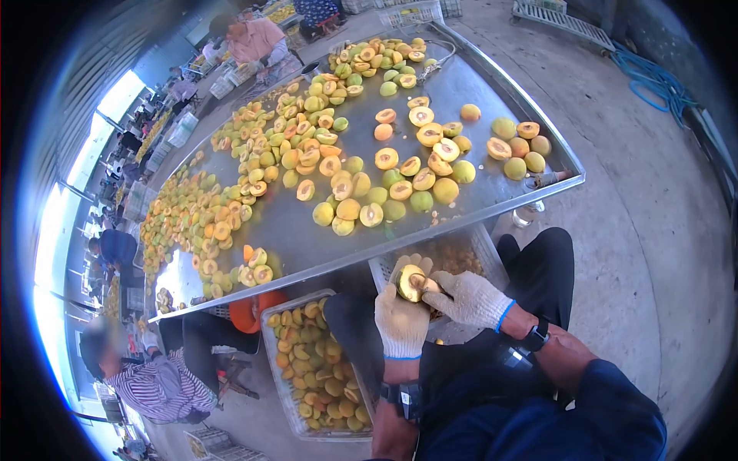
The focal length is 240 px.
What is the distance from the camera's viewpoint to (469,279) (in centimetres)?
36.9

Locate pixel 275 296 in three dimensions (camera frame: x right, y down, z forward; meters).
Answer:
(-0.524, 0.267, 0.970)

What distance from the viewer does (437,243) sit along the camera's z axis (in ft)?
3.128

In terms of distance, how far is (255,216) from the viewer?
0.773 metres

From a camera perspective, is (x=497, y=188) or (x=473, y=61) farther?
(x=473, y=61)

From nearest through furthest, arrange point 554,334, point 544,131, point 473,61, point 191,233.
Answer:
point 554,334
point 544,131
point 473,61
point 191,233

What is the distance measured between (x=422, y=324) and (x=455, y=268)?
0.535m

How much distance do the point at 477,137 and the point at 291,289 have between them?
3.287 ft

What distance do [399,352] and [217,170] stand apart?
4.106 feet

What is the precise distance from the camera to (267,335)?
2.463 ft

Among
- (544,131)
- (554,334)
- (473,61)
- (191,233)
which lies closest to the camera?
(554,334)

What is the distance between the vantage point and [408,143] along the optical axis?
65.4cm

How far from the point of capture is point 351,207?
0.600 meters

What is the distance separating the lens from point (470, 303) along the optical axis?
1.135 ft

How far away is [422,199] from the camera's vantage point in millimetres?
558

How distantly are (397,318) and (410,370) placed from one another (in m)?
0.098

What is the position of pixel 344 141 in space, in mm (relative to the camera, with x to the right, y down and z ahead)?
(-158, -328, 748)

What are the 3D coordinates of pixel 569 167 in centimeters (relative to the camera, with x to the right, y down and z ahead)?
(47.5, -18.6, 47.6)

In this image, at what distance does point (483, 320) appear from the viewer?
33.3 centimetres

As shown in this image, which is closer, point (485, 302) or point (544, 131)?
point (485, 302)

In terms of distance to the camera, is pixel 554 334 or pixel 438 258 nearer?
pixel 554 334

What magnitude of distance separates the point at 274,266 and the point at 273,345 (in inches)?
13.34

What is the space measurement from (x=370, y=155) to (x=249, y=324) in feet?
2.837
